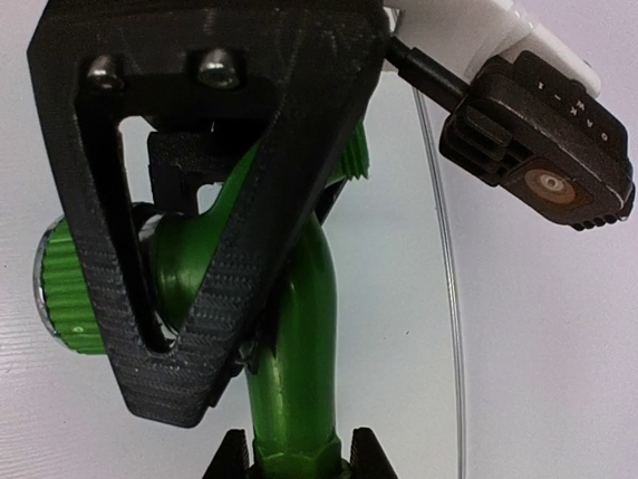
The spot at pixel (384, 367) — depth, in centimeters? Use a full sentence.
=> Along the camera's viewing axis, the spot at pixel (384, 367) is 45.2 cm out.
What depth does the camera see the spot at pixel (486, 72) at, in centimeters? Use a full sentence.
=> The estimated depth of the spot at pixel (486, 72) from the camera is 7.5 cm.
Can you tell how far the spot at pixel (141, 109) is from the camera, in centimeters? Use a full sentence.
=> The estimated depth of the spot at pixel (141, 109) from the camera is 6.5 cm.
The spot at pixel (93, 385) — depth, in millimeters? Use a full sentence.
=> The spot at pixel (93, 385) appears at a camera distance of 265 mm.
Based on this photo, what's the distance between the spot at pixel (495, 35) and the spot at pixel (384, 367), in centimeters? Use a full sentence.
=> The segment joining the spot at pixel (495, 35) and the spot at pixel (384, 367) has a length of 43.0 cm.
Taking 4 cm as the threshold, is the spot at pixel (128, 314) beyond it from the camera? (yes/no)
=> Yes.
